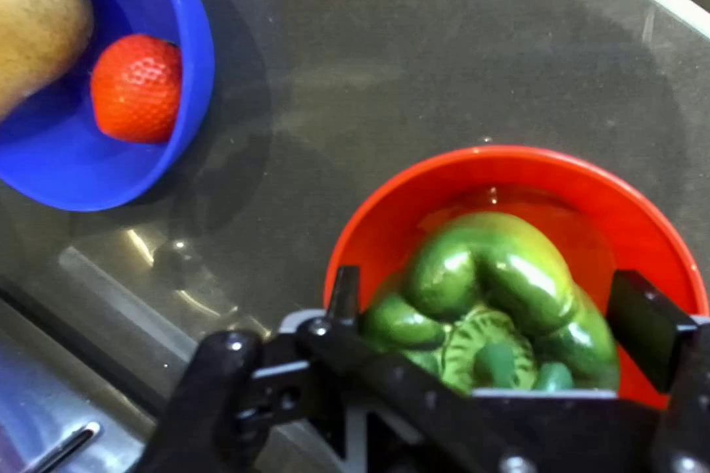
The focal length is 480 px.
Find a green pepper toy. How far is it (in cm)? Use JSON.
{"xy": [487, 314], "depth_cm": 14.0}
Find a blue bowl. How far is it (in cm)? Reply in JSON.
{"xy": [81, 171], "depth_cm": 23.6}
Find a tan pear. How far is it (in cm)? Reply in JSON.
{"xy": [34, 31], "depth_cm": 19.1}
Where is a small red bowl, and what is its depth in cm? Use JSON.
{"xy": [610, 232], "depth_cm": 19.4}
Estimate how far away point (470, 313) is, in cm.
14.2
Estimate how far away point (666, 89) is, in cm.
18.2
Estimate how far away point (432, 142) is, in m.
0.210
